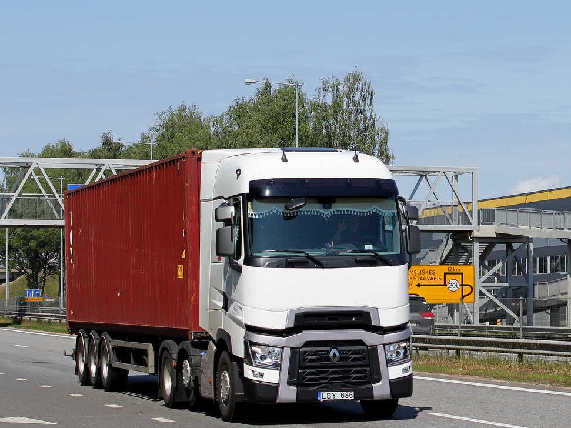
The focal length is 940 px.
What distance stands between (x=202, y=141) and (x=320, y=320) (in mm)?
68779

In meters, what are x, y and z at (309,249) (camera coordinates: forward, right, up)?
(11.37, 0.28, -0.43)

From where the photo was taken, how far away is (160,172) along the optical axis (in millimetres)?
14286

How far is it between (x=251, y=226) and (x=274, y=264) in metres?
0.58

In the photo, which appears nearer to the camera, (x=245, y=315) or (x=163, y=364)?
(x=245, y=315)

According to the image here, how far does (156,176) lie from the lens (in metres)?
14.5

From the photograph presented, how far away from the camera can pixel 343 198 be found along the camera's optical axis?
1168 centimetres

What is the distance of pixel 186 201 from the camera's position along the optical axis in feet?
43.0

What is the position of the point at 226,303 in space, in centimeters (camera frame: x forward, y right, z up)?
(1192, -75, -113)

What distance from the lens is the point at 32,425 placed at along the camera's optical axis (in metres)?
11.8

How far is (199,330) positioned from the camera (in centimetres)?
1286

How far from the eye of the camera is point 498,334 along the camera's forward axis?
1381 inches

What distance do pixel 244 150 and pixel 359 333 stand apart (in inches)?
129

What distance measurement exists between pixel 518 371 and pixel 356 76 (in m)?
56.3

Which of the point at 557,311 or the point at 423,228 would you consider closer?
the point at 557,311

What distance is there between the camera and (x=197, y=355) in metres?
12.8

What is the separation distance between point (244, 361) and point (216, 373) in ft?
3.66

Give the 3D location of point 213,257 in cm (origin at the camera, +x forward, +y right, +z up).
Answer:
(1260, -96, -58)

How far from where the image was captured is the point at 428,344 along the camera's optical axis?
24317 millimetres

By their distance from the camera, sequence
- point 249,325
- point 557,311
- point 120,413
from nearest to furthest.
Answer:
point 249,325 → point 120,413 → point 557,311

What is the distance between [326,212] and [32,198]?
4084 centimetres

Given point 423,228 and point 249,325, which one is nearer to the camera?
point 249,325

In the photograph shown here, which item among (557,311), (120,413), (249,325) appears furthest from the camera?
(557,311)
